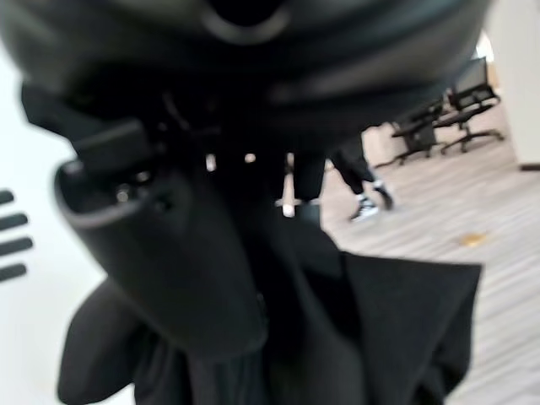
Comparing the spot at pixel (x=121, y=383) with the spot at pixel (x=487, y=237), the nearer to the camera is the spot at pixel (x=121, y=383).
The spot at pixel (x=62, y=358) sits 79 mm from the camera.
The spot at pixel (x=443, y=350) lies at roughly 75 mm from the camera.
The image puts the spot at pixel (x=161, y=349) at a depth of 79 mm.
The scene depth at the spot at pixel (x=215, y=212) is 61 mm.
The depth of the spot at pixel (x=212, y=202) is 61 mm.
